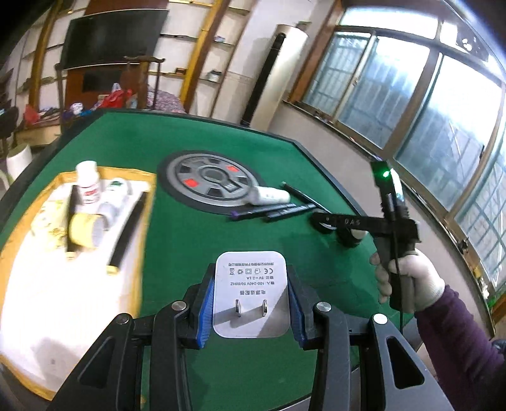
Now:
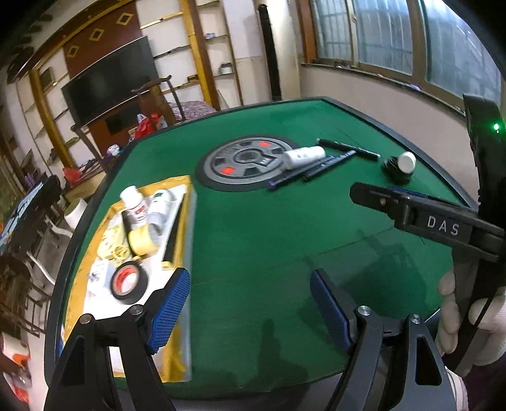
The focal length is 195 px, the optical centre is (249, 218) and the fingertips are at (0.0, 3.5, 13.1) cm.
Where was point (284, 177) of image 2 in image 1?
[247, 211]
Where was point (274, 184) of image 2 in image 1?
[237, 215]
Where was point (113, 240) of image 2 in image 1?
[52, 218]
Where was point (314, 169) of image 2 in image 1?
[276, 212]
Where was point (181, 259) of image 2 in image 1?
[132, 268]
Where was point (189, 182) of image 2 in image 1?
[154, 183]
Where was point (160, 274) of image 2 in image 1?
[103, 280]
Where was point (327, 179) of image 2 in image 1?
[285, 225]
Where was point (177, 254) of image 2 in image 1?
[127, 261]
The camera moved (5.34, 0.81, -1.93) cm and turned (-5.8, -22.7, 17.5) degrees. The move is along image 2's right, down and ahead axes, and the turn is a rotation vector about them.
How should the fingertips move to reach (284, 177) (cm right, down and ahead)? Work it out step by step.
Match in image 1: (247, 211)
Lens distortion: small
Without the rotation = (247, 211) rotated by (5.8, 22.7, -17.5) degrees = (322, 178)
Shift in x = 322 − 284 = 38 px
Pixels from centre = 322 − 249 = 73 px
Depth = (focal length × move right − pixels from centre × move ahead) / shift = (195 × 5.34 − 73 × (-1.93)) / 38 = (1041.3 − (-140.89)) / 38 = 1182.19 / 38 = 31.1 cm
Right of the camera ≈ 5.8 cm
Down from the camera ≈ -6.7 cm
Offset = (right, down, depth) − fingertips = (5.8, -6.7, 31.1) − (0.0, 3.5, 13.1) = (5.8, -10.2, 18.0) cm
Between the fingers? no
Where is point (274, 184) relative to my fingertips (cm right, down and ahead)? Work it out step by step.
Match in image 1: (237, 215)
Lens distortion: small
Without the rotation = (237, 215) rotated by (5.8, 22.7, -17.5) degrees = (312, 186)
Shift in x = 312 − 274 = 38 px
Pixels from centre = 312 − 249 = 63 px
Depth = (focal length × move right − pixels from centre × move ahead) / shift = (195 × 5.34 − 63 × (-1.93)) / 38 = (1041.3 − (-121.59)) / 38 = 1162.89 / 38 = 30.6 cm
Right of the camera = (x − centre x) × depth / focal length = (274 − 249) × 30.6 / 195 = 3.9 cm
Down from the camera = (y − centre y) × depth / focal length = (184 − 218) × 30.6 / 195 = -5.3 cm
Offset = (right, down, depth) − fingertips = (3.9, -5.3, 30.6) − (0.0, 3.5, 13.1) = (3.9, -8.8, 17.5) cm
Between the fingers? no
